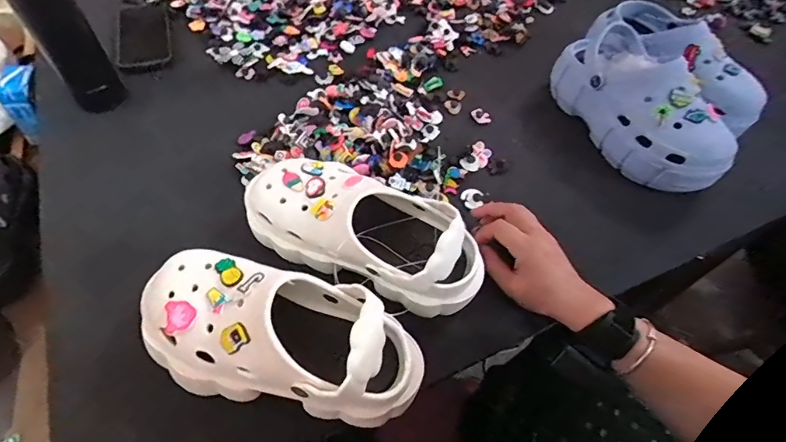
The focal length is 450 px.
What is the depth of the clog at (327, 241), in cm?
46.3
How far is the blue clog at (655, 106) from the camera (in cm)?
60.1
